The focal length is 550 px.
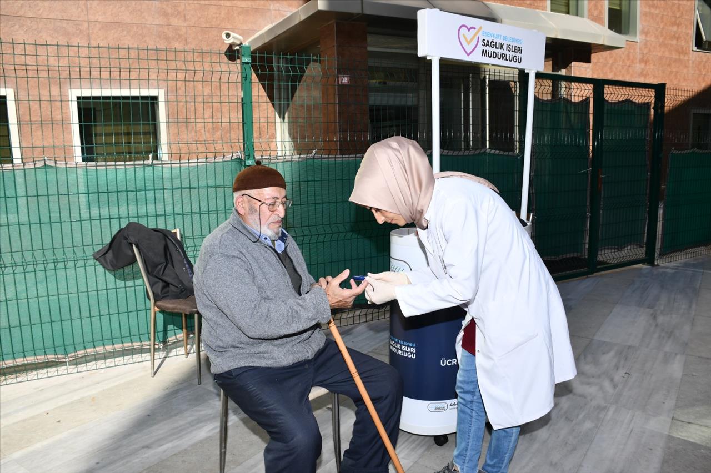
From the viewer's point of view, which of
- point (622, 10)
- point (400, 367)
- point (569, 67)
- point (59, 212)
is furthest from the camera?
point (622, 10)

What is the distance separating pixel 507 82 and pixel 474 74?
2.24 feet

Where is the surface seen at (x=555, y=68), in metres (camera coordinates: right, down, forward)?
(3.97, -3.36, 10.95)

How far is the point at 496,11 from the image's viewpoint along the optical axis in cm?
930

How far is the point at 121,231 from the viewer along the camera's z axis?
4043 mm

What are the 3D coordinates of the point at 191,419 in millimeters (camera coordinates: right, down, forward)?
(-1026, 1145, 3439)

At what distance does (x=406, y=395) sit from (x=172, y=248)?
7.01 ft

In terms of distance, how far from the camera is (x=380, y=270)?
5473mm

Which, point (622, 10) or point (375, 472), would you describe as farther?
point (622, 10)

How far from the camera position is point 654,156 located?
7152 millimetres

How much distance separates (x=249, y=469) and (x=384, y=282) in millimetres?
1268

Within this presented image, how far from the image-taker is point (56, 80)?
24.8 ft

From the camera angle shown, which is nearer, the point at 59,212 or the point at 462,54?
the point at 462,54

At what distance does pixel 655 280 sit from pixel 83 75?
7.84 metres

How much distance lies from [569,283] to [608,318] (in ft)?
4.44

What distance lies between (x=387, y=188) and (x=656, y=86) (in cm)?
629

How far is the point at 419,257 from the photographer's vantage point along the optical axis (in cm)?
297

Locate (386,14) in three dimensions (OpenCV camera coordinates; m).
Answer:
(0.42, -3.04, 7.51)

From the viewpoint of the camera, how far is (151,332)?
4.15m

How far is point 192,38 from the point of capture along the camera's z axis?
27.8ft

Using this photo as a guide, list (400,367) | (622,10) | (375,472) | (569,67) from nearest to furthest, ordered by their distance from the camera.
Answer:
(375,472), (400,367), (569,67), (622,10)

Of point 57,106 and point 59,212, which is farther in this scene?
point 57,106

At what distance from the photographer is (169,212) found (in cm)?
448
